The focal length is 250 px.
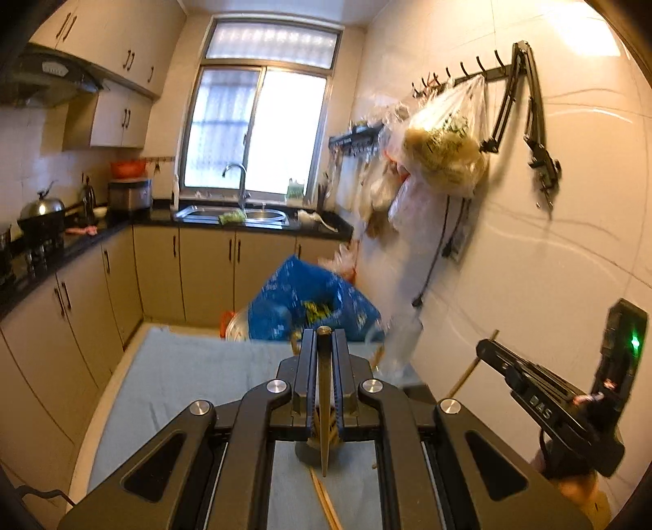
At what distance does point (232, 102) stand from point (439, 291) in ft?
6.730

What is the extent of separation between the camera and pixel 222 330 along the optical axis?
0.942 metres

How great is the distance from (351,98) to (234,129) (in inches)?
39.44

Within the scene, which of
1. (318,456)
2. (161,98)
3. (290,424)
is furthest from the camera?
(161,98)

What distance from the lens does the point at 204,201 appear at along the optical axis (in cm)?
175.5

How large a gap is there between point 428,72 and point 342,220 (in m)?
1.186

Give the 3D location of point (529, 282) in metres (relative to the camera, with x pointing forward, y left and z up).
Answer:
(0.408, -0.443, -0.022)

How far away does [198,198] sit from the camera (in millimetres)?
1755

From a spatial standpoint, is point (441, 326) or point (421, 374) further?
point (421, 374)

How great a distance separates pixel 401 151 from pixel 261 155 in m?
1.581

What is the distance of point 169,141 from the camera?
150.8cm

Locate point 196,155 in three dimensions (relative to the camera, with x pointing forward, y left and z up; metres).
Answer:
(1.737, 1.070, 0.969)

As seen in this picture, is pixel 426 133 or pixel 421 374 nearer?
pixel 426 133

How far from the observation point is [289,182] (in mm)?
1897

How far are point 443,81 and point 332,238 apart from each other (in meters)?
1.092

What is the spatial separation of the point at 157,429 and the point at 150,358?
19.6 cm

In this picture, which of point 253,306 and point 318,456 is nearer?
point 318,456

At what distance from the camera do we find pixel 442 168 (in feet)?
1.714

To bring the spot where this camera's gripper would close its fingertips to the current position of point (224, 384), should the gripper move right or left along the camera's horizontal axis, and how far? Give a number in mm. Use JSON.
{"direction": "left", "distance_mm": 211}

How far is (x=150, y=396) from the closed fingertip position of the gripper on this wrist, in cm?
46.9

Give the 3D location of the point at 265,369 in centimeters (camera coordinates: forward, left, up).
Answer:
(53.1, 13.6, -22.2)

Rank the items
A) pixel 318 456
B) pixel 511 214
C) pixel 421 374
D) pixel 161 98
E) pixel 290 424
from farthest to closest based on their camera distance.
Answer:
pixel 161 98 → pixel 421 374 → pixel 511 214 → pixel 318 456 → pixel 290 424

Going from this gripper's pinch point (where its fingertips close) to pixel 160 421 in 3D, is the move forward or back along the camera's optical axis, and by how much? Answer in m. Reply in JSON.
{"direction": "forward", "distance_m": 0.194}

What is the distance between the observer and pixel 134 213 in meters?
1.229

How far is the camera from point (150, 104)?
50.96 inches

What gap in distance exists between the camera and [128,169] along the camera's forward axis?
1.284 m

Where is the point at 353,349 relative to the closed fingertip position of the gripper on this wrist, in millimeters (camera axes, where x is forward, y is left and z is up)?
(534, -81, -177)
